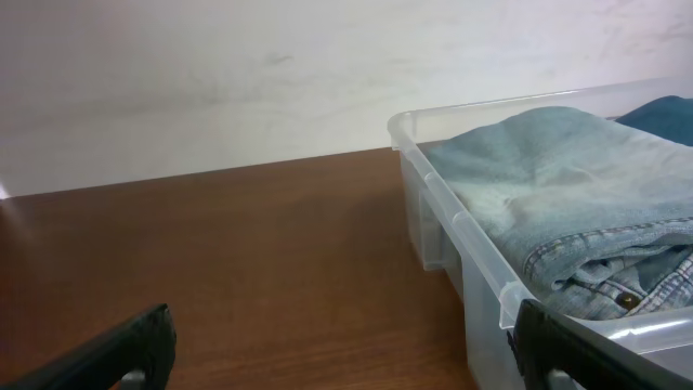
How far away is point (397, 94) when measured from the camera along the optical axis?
59.7cm

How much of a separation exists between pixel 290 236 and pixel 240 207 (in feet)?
0.39

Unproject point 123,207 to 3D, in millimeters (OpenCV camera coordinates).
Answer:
(-346, 17, 539)

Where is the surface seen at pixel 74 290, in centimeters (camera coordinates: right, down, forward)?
(-29.9, 10.3, 38.0)

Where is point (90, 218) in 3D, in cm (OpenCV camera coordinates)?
(-38.4, 3.3, 51.9)

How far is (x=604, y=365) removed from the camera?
63 millimetres

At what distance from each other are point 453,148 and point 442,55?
0.987 feet

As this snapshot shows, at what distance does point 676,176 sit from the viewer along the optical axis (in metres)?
0.22

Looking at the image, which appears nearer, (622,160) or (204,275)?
(622,160)

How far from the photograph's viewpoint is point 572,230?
19.0 cm

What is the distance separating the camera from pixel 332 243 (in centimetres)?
40.7

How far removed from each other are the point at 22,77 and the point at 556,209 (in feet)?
2.38

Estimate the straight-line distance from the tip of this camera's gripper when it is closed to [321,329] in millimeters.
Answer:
225

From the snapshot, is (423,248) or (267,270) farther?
(267,270)

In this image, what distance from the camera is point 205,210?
0.50 metres

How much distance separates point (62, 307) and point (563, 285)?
1.482 ft

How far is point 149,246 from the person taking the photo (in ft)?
1.44

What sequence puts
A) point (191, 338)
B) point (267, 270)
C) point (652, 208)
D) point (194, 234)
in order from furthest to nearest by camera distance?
point (194, 234)
point (267, 270)
point (191, 338)
point (652, 208)

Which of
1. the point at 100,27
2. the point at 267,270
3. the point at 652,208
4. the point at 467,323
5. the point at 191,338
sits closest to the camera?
the point at 652,208

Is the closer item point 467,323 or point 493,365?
point 493,365

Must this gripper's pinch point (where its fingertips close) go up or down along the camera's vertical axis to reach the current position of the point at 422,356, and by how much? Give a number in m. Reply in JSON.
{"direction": "down", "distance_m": 0.091}

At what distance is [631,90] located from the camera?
1.222 feet

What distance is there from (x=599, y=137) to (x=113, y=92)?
64.8 cm

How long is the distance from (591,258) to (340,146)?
489 mm

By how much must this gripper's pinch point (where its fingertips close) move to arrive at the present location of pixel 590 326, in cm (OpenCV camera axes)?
(8.8, 1.3, 2.9)

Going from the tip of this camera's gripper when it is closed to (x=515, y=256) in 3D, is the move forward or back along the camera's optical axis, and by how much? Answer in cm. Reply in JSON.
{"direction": "forward", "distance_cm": 10.9}

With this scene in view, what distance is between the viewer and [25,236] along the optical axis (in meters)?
0.49
